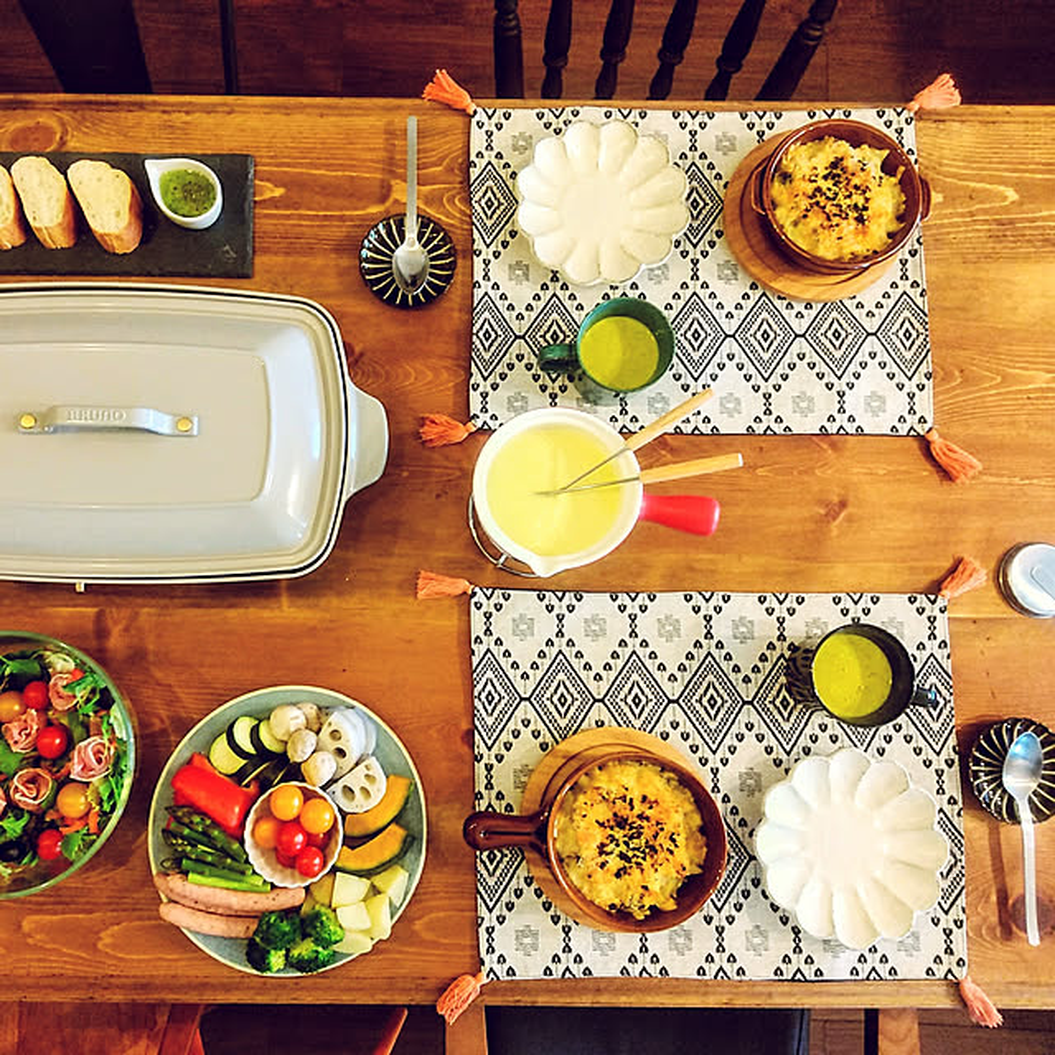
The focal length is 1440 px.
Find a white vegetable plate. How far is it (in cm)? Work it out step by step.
Pixel: (261, 709)
Edges: (149, 851), (409, 755)
Span in the image = sqrt((409 - 149)^2 + (851 - 755)^2) = 277 px
Actual span: about 25.1 cm
Distance from the camera = focal length * actual span / span in the image = 1440 * 25.1 / 277 = 130.5 cm
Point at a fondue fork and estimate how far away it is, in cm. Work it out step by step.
Pixel: (663, 473)
Edges: (536, 493), (742, 459)
Span in the image = sqrt((742 - 536)^2 + (493 - 459)^2) = 209 px
Actual span: about 17.1 cm
Distance from the camera = focal length * actual span / span in the image = 1440 * 17.1 / 209 = 117.8 cm
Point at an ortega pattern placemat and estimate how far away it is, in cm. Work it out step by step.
Pixel: (732, 742)
Edges: (475, 703), (960, 841)
Span in the image = sqrt((960 - 475)^2 + (841 - 703)^2) = 504 px
Actual span: about 46.6 cm
Distance from the camera = focal length * actual span / span in the image = 1440 * 46.6 / 504 = 133.1 cm
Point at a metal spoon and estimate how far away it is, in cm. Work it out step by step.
Pixel: (1021, 792)
Edges: (1022, 734), (1032, 943)
Span in the image = sqrt((1032 - 1022)^2 + (943 - 734)^2) = 209 px
Actual span: about 19.2 cm
Distance from the camera = focal length * actual span / span in the image = 1440 * 19.2 / 209 = 132.3 cm
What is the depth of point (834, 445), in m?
1.370
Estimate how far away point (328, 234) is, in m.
1.382
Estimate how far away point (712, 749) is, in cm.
132.4
